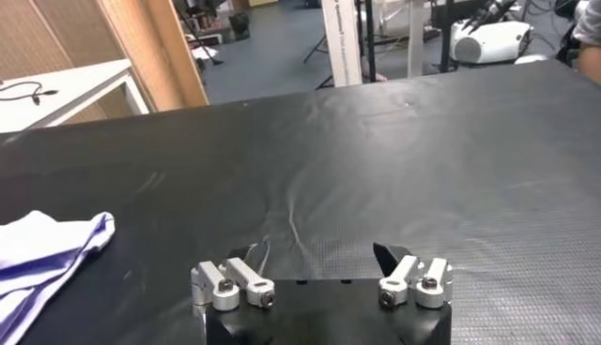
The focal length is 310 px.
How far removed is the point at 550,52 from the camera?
91.15 inches

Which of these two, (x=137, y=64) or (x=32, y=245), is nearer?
(x=32, y=245)

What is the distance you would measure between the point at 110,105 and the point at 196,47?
2.67m

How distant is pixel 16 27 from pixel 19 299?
2.44m

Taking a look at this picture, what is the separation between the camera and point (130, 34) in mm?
1905

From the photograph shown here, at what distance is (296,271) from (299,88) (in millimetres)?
2619

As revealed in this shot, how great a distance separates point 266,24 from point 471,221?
5.77 m

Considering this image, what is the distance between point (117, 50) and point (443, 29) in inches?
79.84

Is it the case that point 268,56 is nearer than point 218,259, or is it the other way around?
point 218,259

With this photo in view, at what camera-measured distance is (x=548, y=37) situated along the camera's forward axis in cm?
255.1

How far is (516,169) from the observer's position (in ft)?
1.03

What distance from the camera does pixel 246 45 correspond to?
4.39 m

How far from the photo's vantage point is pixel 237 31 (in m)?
4.84

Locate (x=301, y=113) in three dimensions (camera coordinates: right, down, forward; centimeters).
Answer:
(-0.1, -10.4, 50.6)

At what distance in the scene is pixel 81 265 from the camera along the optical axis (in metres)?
0.32

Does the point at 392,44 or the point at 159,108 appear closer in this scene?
the point at 159,108

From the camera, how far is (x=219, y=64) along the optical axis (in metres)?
3.91

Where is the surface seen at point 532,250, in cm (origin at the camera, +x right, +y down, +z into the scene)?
(18.1, 5.7, 24.0)

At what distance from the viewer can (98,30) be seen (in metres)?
1.80

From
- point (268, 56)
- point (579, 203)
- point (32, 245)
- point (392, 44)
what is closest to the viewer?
point (579, 203)

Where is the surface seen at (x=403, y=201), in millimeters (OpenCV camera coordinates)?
(101, 24, 310)

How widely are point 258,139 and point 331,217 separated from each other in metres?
0.21

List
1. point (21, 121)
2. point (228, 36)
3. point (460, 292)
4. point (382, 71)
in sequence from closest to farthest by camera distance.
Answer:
point (460, 292) → point (21, 121) → point (382, 71) → point (228, 36)
